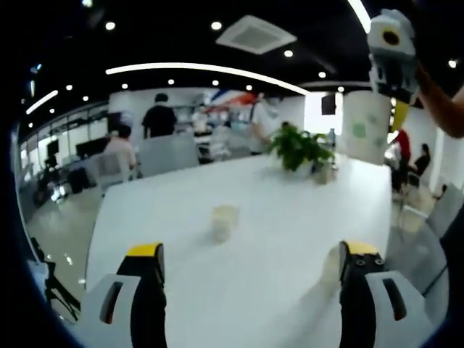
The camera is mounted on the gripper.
With the gripper opened to 5.2 cm, will the small paper cup fit between the fingers?
1) Yes
2) No
Answer: 2
What's the camera's distance to the white table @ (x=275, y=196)?
1) 147 cm
2) 67 cm
Answer: 2
How long would a straight line from the potted plant @ (x=297, y=148) to the small paper cup @ (x=225, y=221) be?
1) 29 cm
2) 101 cm
3) 54 cm
4) 16 cm
Answer: 3
Could you estimate how far the small paper cup is from the camera?
1) 12 cm
2) 7 cm
3) 37 cm
4) 21 cm
Answer: 3
